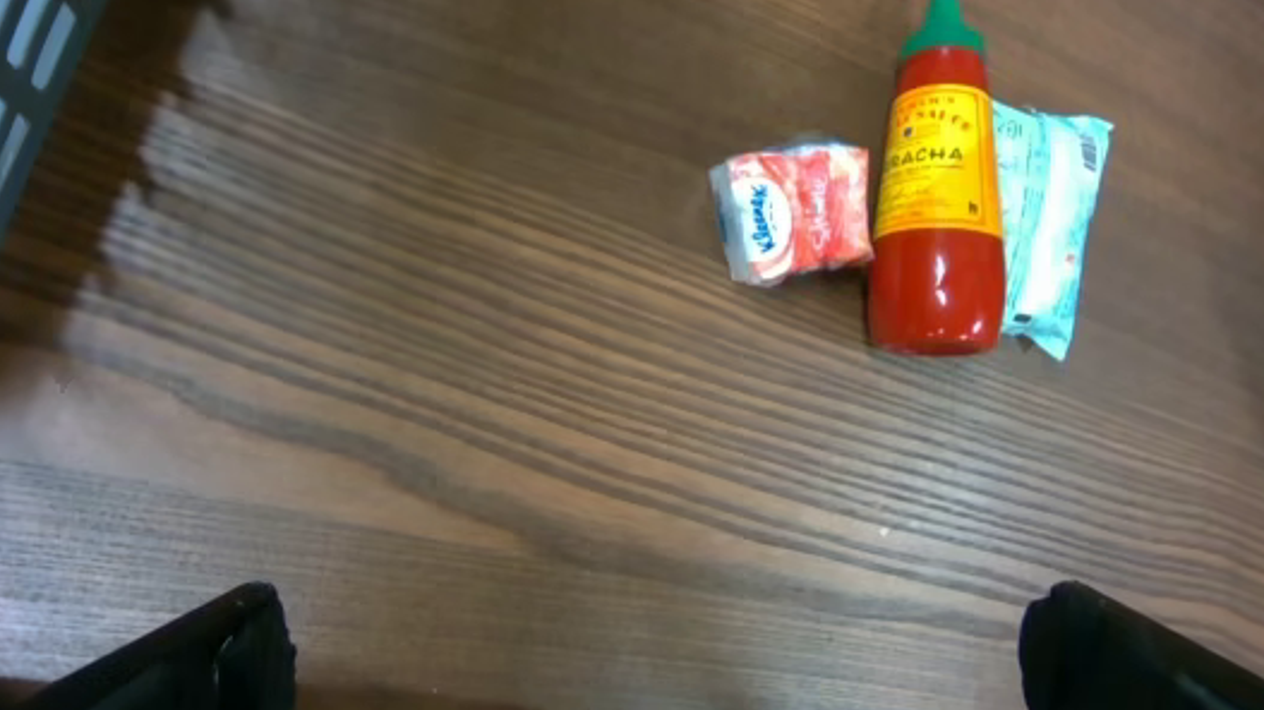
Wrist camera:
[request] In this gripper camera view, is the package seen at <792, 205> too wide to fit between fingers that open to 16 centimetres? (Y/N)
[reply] N
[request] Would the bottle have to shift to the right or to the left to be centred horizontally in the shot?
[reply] left
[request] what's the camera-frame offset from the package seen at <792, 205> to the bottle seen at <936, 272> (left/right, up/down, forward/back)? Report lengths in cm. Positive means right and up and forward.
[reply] [6.2, -2.9, -0.3]
